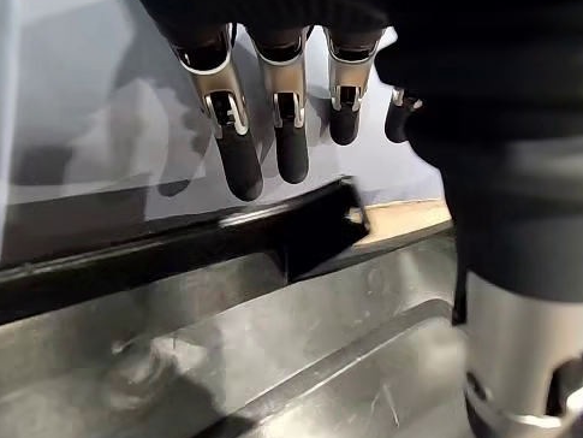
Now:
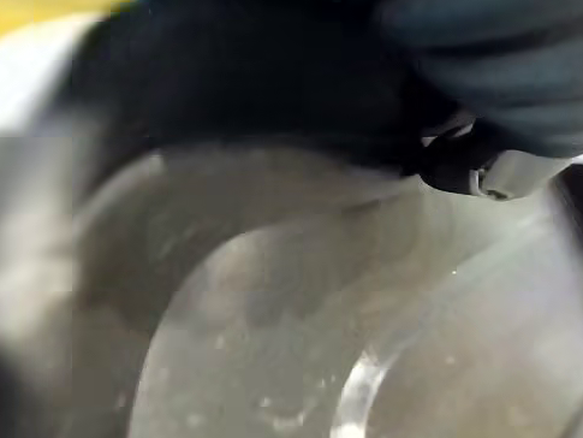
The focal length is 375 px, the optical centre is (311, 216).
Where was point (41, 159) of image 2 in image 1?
out of view
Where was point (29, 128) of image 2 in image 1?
out of view
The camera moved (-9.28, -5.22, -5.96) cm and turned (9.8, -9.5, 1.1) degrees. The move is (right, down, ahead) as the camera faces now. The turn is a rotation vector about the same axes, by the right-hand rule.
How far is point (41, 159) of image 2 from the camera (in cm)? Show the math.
In image 1: out of view, so can't triangulate
Depth by eye ≈ 11.2 cm
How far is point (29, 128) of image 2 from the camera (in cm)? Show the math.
In image 1: out of view, so can't triangulate
Depth by eye ≈ 11.0 cm
